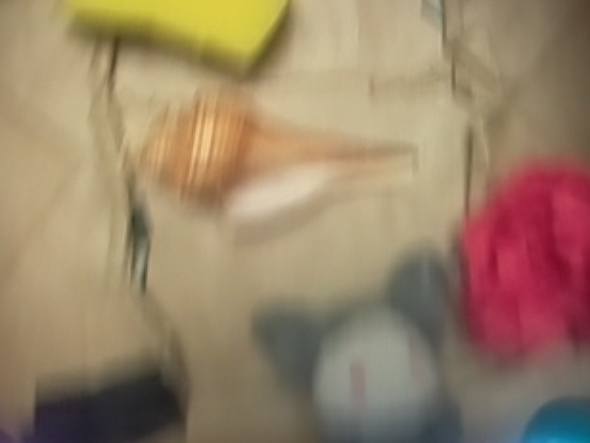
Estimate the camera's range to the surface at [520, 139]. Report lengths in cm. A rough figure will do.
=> The camera is 20cm from the surface at [520, 139].
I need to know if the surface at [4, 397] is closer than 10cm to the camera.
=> No.
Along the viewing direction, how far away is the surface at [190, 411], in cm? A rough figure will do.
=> 20cm or so.
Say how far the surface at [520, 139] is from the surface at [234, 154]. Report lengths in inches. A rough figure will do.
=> About 4in.
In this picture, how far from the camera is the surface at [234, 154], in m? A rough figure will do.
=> About 0.18m.
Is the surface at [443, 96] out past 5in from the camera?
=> Yes.
